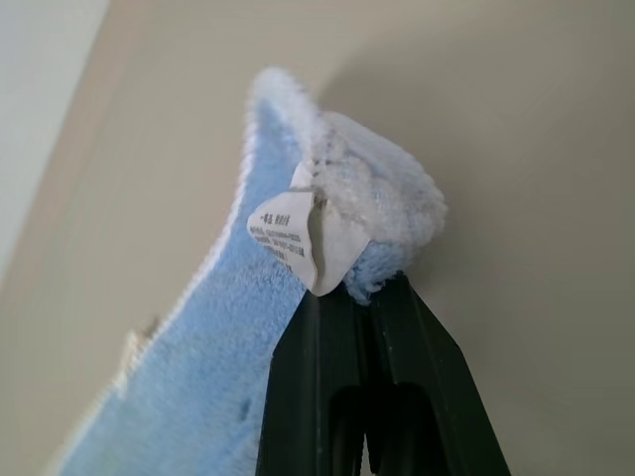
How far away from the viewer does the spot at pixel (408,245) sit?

74 mm

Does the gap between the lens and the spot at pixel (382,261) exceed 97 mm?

No

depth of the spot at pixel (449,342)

66 mm

